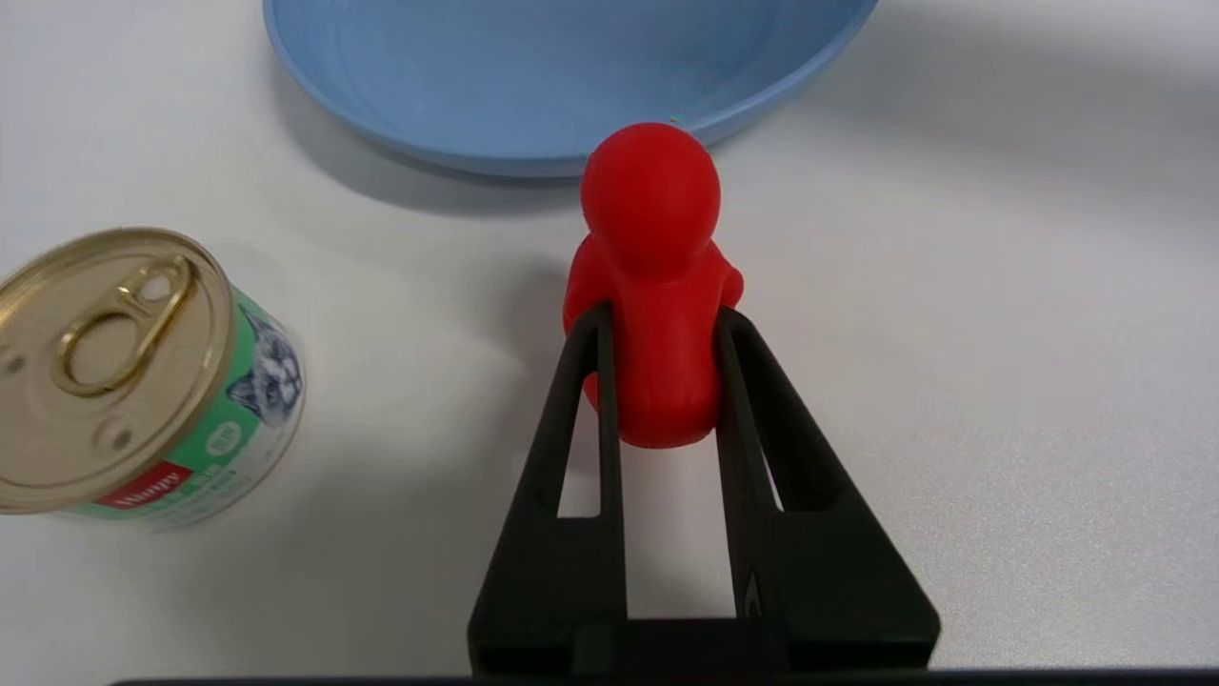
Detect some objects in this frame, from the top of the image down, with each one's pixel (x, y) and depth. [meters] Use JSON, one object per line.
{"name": "blue bowl", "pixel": [513, 88], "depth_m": 0.198}
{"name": "cat food can", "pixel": [137, 383], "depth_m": 0.128}

